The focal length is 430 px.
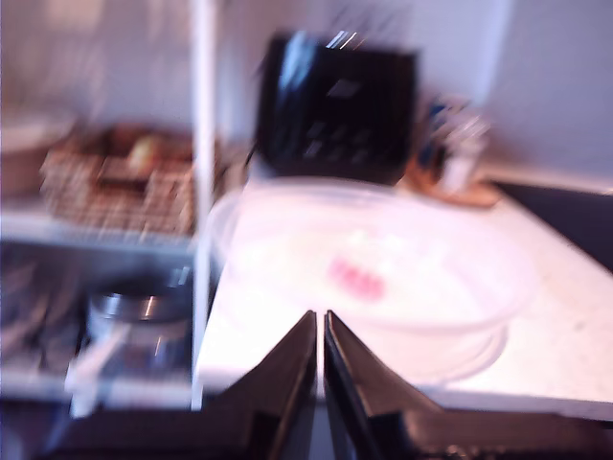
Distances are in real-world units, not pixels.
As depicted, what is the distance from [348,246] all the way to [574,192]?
63.1 centimetres

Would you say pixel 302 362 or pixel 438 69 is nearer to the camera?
pixel 302 362

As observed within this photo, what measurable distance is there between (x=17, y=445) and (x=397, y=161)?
0.868 metres

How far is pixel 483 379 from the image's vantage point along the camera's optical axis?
31.5 centimetres

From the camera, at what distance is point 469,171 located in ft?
2.276

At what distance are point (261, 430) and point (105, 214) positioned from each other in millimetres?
608

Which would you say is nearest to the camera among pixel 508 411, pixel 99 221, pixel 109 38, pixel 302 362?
pixel 302 362

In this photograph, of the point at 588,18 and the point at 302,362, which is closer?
the point at 302,362

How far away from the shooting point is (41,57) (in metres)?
0.795

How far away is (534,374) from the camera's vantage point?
1.077 ft

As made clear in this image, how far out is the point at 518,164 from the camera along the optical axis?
0.946 meters

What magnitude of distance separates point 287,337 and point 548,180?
1.008 metres

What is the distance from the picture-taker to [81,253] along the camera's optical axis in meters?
0.869

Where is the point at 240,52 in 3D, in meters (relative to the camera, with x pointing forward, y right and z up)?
(0.799, -0.130, 0.326)

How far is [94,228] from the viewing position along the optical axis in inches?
23.97

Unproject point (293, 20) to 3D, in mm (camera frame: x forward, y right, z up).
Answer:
(799, -34, 383)

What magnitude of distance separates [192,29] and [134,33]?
0.338 feet

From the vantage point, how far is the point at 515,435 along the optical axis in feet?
0.175

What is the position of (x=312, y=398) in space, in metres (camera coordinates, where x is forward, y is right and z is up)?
(0.113, 0.000, -0.044)

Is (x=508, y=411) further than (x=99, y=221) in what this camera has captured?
No

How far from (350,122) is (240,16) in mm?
369

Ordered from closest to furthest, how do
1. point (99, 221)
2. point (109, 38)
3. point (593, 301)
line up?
point (593, 301), point (99, 221), point (109, 38)

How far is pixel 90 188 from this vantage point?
58.3 cm
